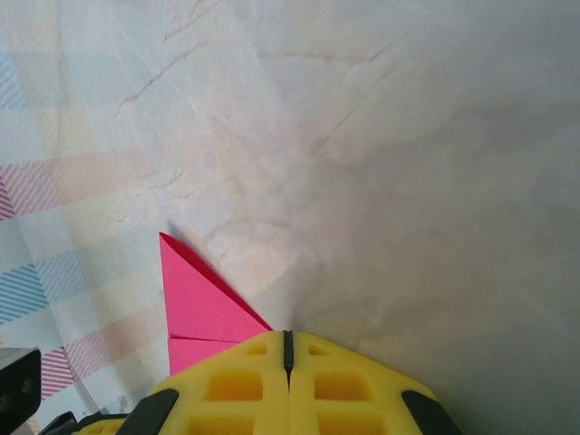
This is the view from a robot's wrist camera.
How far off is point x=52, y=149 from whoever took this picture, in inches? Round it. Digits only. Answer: 9
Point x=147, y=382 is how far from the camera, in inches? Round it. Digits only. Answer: 9
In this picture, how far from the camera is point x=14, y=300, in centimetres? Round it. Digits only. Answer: 61
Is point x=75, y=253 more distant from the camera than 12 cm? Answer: yes
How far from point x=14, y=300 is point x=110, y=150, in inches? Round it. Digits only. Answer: 25
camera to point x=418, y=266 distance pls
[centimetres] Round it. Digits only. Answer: 6
